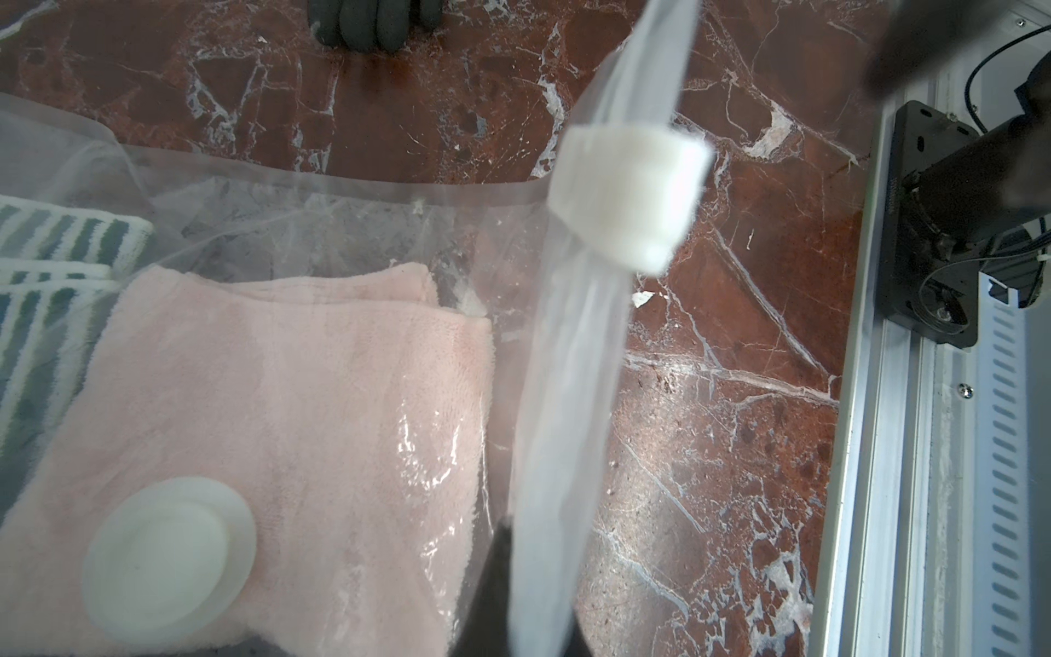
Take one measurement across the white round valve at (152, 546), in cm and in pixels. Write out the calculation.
Actual size: about 5.6 cm
Opposite edges: (114, 509), (222, 613)
Size in the image = sqrt((222 - 114)^2 + (613 - 509)^2) = 150 px
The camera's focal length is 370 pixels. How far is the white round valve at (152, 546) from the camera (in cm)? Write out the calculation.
Distance from the camera = focal length * actual size / size in the image = 370 * 5.6 / 150 = 13.8 cm
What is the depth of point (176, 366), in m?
0.17
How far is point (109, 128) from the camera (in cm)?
23.1
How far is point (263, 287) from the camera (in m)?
0.18
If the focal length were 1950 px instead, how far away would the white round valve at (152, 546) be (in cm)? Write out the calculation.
Distance from the camera = focal length * actual size / size in the image = 1950 * 5.6 / 150 = 72.8 cm
